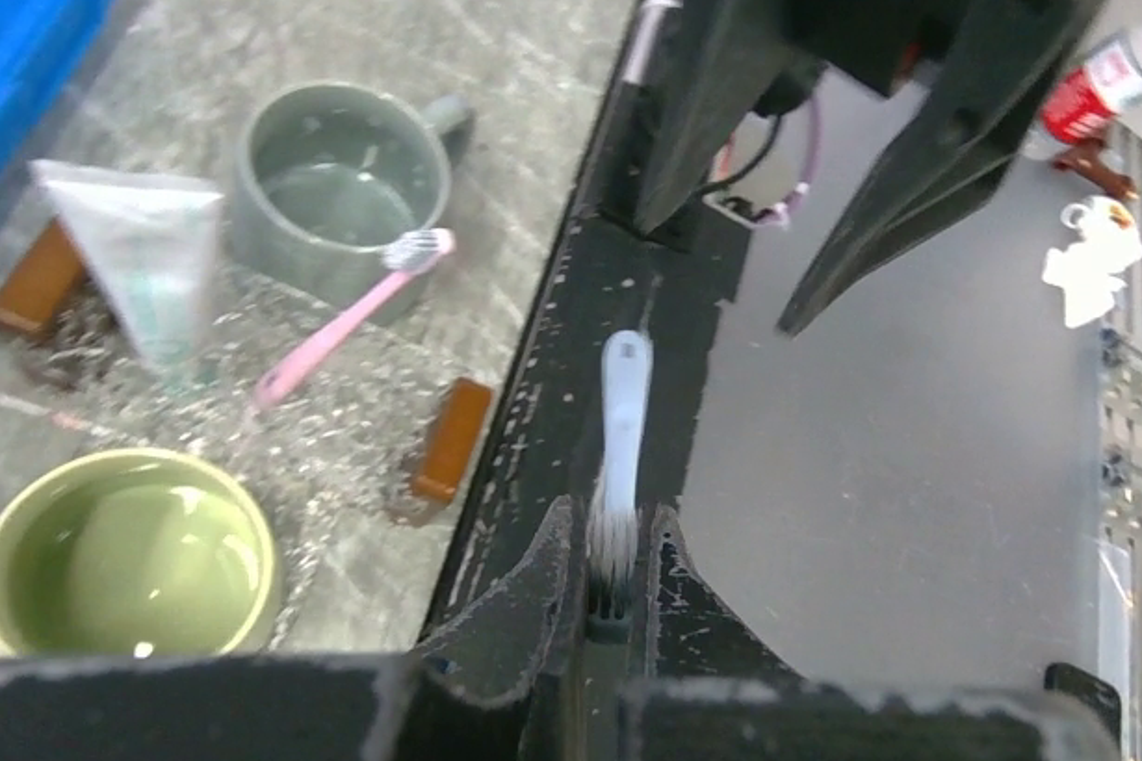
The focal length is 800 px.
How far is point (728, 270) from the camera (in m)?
0.563
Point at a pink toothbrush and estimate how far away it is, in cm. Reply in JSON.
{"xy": [413, 255], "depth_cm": 27.1}
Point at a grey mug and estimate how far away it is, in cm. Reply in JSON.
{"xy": [346, 160], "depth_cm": 44.1}
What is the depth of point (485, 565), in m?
0.435
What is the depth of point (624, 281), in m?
0.523
